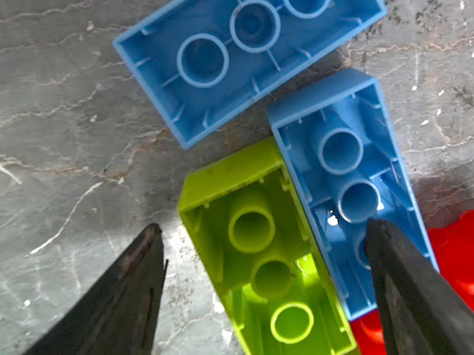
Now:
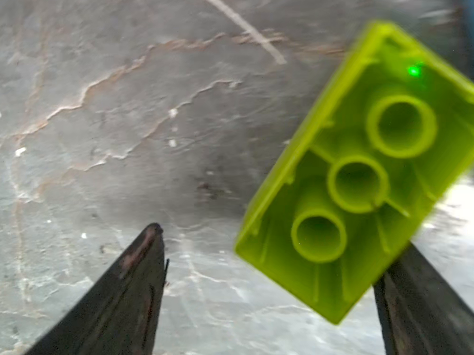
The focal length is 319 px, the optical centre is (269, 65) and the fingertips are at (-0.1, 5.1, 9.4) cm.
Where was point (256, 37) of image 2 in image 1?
out of view
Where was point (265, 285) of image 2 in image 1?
out of view
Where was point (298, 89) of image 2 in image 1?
[38, 205]
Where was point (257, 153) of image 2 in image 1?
[4, 266]
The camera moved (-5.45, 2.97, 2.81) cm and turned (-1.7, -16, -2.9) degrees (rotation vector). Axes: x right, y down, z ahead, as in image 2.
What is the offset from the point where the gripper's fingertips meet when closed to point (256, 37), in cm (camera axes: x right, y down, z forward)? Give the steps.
Same point in image 1: out of view, so can't triangulate
Depth ≈ 9.4 cm
Right of the camera = (x − centre x) × depth / focal length = (256 − 269) × 9.4 / 319 = -0.4 cm
Down from the camera = (y − centre y) × depth / focal length = (37 − 65) × 9.4 / 319 = -0.8 cm
Offset = (right, down, depth) − fingertips = (-0.4, -0.8, 9.4) − (-0.1, 5.1, 9.4) = (-0.3, -5.9, 0.0) cm
Between the fingers? no
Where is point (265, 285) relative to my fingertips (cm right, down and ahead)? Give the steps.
Same point in image 1: out of view, so can't triangulate
Depth ≈ 10.8 cm
Right of the camera ≈ -0.1 cm
Down from the camera ≈ 7.0 cm
Offset = (right, down, depth) − fingertips = (-0.1, 7.0, 10.8) − (-0.1, 5.1, 9.4) = (0.0, 1.9, 1.4) cm
Between the fingers? no
